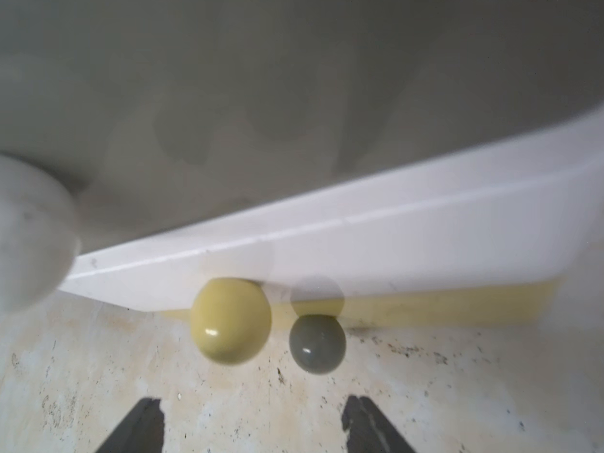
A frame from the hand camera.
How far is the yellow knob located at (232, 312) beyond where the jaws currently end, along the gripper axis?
2 cm
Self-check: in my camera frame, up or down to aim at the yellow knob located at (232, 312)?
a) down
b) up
b
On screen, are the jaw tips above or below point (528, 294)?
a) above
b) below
b
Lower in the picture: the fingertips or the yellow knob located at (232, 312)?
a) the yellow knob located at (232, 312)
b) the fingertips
b
